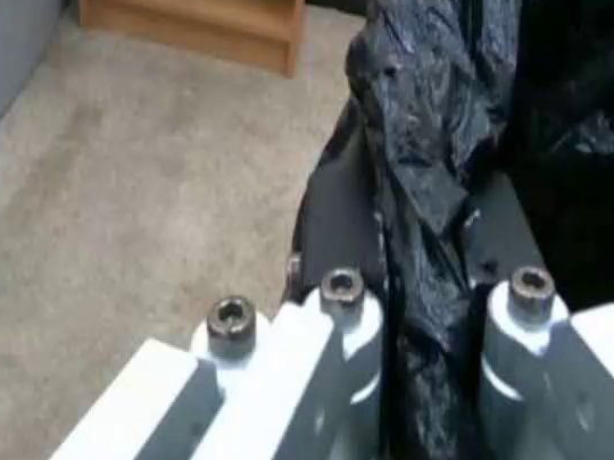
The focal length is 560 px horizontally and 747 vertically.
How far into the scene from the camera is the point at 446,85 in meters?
0.109

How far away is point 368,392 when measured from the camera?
0.314ft

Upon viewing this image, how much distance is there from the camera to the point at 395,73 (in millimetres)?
109

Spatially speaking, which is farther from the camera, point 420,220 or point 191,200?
point 191,200

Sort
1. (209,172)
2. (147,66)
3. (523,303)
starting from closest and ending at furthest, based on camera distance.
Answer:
1. (523,303)
2. (209,172)
3. (147,66)

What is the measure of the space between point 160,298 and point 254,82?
45.7 cm

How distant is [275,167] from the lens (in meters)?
0.861

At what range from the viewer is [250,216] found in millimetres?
779

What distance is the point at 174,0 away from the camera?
103.5 cm

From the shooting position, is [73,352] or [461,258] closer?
[461,258]

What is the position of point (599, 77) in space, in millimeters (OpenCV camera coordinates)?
(88, -34, 158)

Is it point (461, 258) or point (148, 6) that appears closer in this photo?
point (461, 258)

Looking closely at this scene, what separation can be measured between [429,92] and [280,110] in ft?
2.887

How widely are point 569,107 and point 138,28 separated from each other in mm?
1001

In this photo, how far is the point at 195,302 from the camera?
2.172 ft

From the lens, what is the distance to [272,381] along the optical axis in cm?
8.0

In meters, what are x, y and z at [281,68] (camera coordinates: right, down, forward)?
(-0.046, -0.234, 1.061)

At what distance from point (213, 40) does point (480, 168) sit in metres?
0.993

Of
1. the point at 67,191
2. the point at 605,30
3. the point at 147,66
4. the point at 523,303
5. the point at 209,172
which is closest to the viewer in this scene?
the point at 523,303

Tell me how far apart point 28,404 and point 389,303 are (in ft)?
1.761

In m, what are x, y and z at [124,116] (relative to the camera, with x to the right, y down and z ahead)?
(-0.281, -0.134, 0.879)

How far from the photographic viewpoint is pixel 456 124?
107mm
